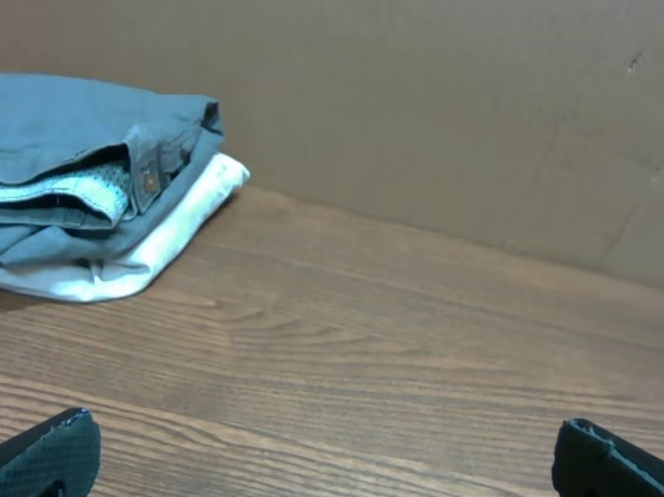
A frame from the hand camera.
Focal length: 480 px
> Report the distance the off-white at pixel 175,230 lies ahead of the fingertips along the gripper's heading.
0.313 m.
> distance left right from fingers to the off-white at pixel 175,230?
Left 0.133 m.
